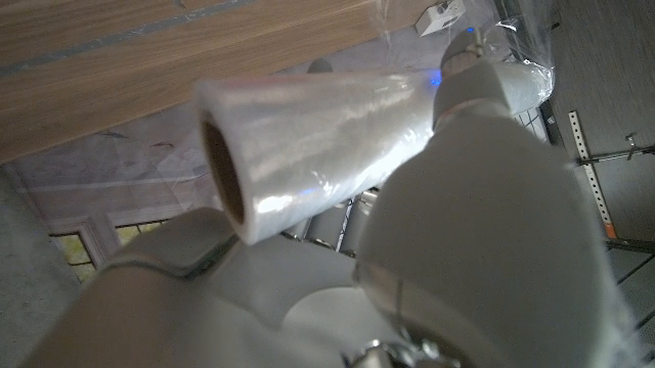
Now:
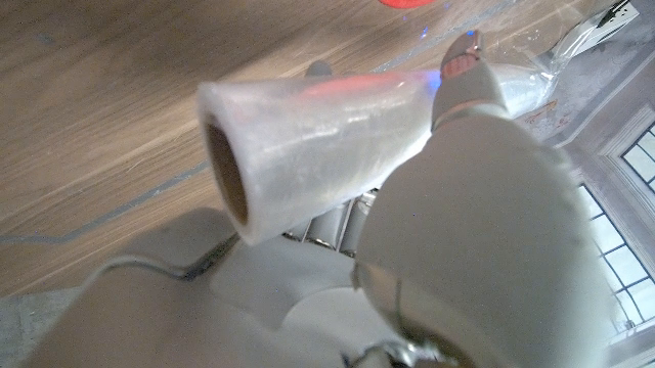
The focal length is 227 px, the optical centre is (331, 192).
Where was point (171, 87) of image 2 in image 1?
out of view
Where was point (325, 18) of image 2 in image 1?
out of view
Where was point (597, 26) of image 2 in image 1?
[439, 11]
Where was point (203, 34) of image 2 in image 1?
out of view
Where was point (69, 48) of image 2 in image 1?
out of view
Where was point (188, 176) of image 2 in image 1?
[62, 57]
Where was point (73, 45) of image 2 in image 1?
out of view
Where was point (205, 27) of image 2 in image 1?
out of view
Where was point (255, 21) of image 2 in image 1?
out of view
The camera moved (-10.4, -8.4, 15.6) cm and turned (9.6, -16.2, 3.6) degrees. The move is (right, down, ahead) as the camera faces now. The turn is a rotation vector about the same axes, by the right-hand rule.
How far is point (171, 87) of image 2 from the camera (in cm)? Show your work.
Match in image 1: out of view, so can't triangulate
Depth: about 22.0 cm
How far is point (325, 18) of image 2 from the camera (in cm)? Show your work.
Match in image 1: out of view, so can't triangulate
Depth: about 23.3 cm
